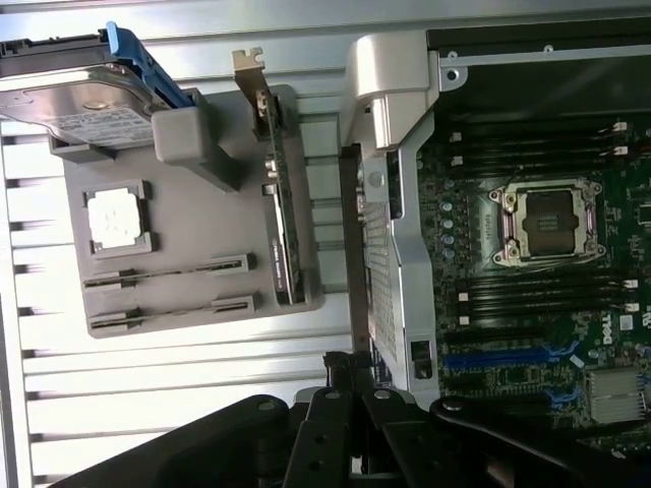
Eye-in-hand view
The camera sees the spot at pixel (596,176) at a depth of 35.5 centimetres.
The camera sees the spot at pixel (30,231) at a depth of 36.9 centimetres.
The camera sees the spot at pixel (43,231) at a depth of 36.8 centimetres.
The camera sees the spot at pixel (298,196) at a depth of 36.3 centimetres.
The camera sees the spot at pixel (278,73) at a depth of 36.8 centimetres.
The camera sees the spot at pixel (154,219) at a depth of 35.8 centimetres.
